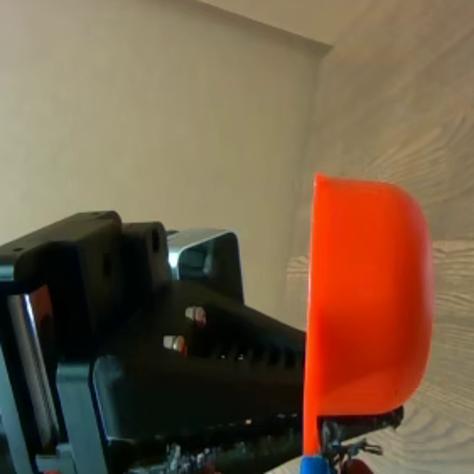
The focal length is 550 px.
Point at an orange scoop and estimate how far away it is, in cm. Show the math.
Position in the image: (371, 260)
Edges: (365, 413), (376, 182)
Size in pixels = √((376 - 365)² + (413 - 182)²) = 231 px
Real size ≈ 5.4 cm
Depth = focal length · real size / size in pixels = 550 · 5.4 / 231 = 12.9 cm
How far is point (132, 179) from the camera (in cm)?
86.5
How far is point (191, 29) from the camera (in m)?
0.878
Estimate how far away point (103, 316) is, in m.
0.145
